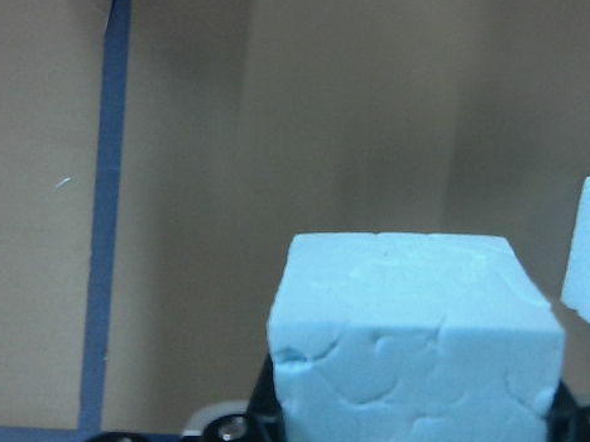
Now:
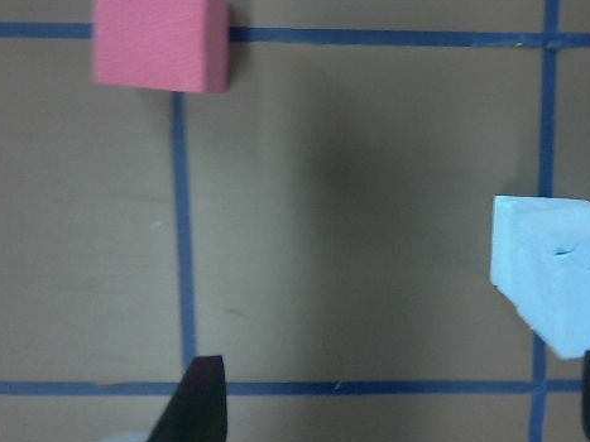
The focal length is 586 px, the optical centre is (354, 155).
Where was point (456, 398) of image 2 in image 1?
out of view
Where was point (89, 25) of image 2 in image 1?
out of view
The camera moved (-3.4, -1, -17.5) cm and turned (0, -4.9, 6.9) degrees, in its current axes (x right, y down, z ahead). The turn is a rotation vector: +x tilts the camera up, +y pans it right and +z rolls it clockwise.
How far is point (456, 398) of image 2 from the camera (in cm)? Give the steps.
Same point in image 1: out of view, so can't triangulate
Depth ≈ 44.9 cm
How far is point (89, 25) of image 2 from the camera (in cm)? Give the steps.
Same point in image 1: out of view, so can't triangulate
Depth ≈ 41.2 cm
